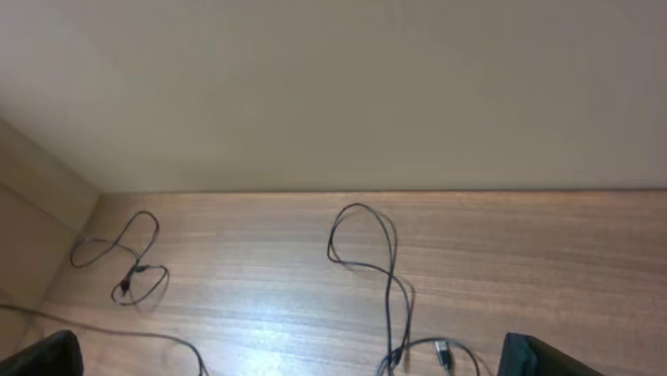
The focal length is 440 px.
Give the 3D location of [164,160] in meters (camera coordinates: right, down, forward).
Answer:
(-0.327, -0.053, 0.819)

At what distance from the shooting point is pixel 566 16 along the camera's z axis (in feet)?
1.35

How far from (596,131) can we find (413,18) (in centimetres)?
25.5

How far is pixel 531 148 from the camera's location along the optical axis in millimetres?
569

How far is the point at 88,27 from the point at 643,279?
2.451 feet

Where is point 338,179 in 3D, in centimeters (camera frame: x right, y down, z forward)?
(0.6, -1.4, 73.6)

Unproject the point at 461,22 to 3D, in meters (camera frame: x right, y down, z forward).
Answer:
(0.123, -0.161, 0.439)

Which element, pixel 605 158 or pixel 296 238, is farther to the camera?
pixel 296 238

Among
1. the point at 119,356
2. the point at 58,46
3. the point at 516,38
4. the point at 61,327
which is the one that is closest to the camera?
the point at 516,38

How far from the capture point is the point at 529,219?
0.61 m

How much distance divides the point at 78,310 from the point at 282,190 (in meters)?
0.49

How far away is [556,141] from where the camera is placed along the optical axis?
1.804 feet

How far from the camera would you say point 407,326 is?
593 millimetres

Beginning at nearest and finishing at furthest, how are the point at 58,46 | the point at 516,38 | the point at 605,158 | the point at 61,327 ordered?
the point at 516,38, the point at 605,158, the point at 58,46, the point at 61,327

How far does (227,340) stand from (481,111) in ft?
1.64

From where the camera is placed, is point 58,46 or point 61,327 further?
point 61,327

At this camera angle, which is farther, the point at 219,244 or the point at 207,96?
the point at 219,244

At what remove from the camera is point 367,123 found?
1.966ft

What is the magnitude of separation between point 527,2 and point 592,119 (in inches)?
6.98

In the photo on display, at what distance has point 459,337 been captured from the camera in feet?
1.85

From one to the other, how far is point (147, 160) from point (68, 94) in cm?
19.0

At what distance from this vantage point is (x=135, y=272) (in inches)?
33.09

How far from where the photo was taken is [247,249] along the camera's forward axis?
2.518 ft
